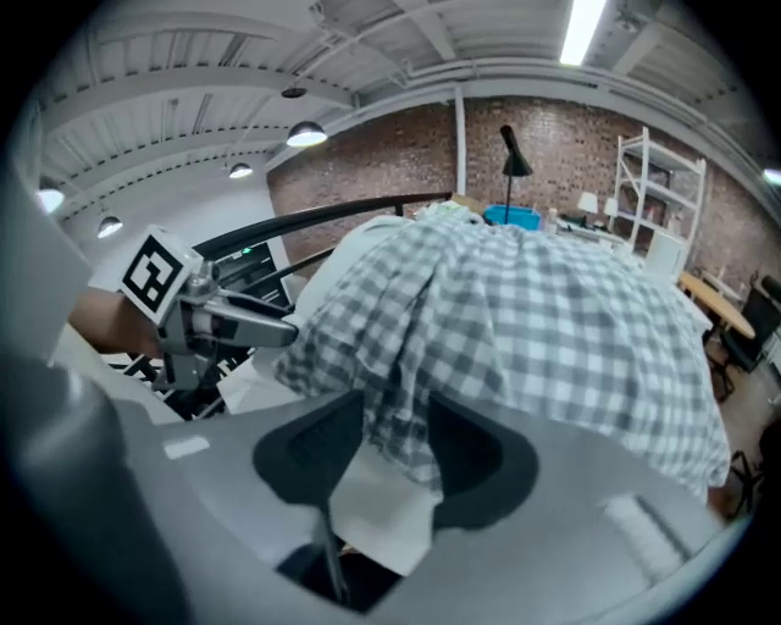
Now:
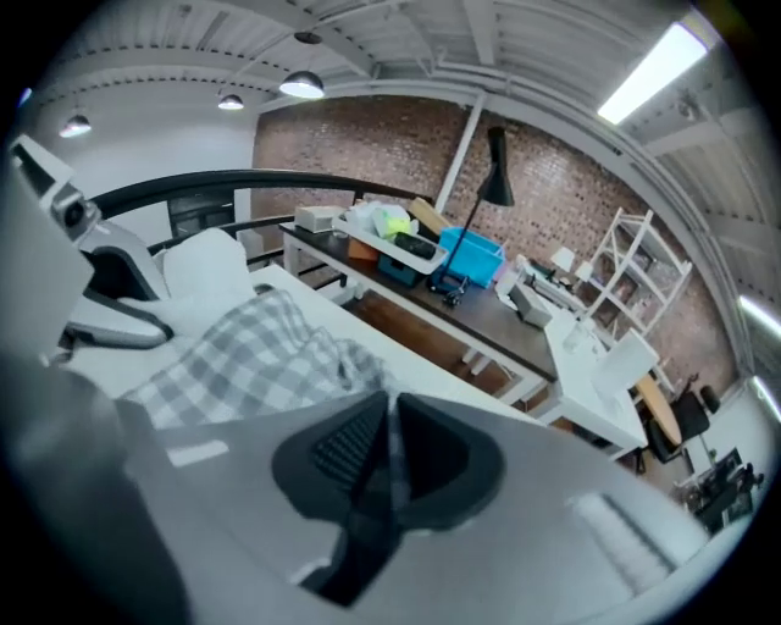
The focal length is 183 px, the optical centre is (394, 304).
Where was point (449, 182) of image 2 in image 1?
[462, 173]
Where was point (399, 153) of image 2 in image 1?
[407, 164]
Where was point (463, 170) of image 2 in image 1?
[469, 158]
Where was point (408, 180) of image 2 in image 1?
[423, 184]
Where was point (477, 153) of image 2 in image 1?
[475, 138]
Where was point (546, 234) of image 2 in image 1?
[565, 187]
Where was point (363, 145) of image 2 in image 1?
[372, 169]
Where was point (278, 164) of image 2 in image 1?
[301, 210]
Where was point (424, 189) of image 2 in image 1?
[440, 187]
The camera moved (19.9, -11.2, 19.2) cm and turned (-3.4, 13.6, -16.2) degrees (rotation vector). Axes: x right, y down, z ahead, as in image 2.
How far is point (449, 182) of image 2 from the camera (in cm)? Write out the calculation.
In image 1: (462, 173)
Lens distortion: too large to triangulate
Depth ≈ 205.5 cm
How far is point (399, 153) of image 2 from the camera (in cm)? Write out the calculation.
In image 1: (407, 164)
Lens distortion: too large to triangulate
Depth ≈ 228.0 cm
